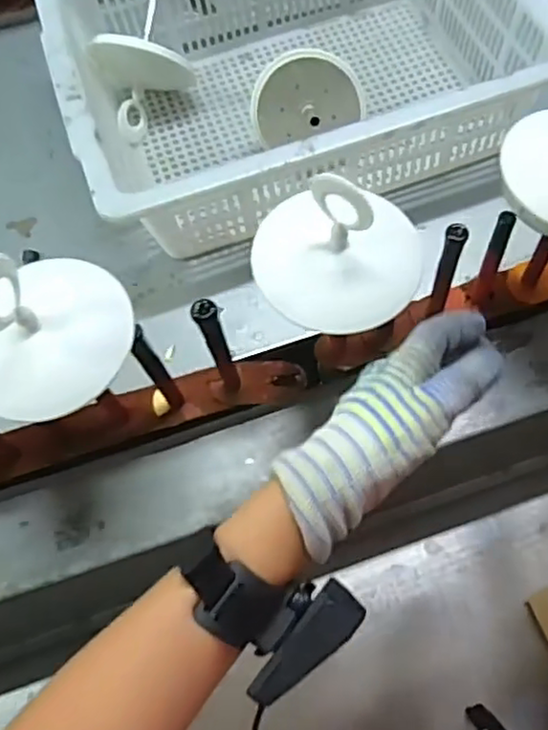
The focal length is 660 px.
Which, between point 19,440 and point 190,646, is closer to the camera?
point 190,646

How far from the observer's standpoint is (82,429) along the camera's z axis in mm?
630

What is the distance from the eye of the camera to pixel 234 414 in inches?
25.26

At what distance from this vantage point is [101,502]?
2.048 feet

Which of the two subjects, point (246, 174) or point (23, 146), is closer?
point (246, 174)

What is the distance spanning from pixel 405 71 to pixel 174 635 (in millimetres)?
726

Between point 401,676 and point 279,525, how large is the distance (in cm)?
47.9

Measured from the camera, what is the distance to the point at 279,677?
1.155 feet

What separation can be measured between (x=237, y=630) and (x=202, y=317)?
250 millimetres

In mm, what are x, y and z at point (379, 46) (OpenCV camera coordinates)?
(136, -408, 830)

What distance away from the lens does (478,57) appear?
2.488 feet

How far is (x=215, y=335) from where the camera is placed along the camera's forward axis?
0.553 metres

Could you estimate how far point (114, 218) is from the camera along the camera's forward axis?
0.599 m

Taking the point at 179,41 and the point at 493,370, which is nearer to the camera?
the point at 493,370

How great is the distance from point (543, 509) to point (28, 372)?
57.9 centimetres

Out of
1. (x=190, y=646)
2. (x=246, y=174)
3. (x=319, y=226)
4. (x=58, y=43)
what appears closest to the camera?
(x=190, y=646)

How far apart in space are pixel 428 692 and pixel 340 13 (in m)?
0.834

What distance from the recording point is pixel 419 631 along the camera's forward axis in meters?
0.721

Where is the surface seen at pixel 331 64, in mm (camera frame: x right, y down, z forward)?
(62, -319, 693)

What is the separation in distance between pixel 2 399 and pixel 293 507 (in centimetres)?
24.3

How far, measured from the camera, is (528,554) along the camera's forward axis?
2.414 feet

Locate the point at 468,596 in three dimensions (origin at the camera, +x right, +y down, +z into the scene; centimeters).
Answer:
(21.9, 25.9, 72.8)

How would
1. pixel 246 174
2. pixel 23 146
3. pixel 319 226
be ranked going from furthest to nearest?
pixel 23 146, pixel 246 174, pixel 319 226
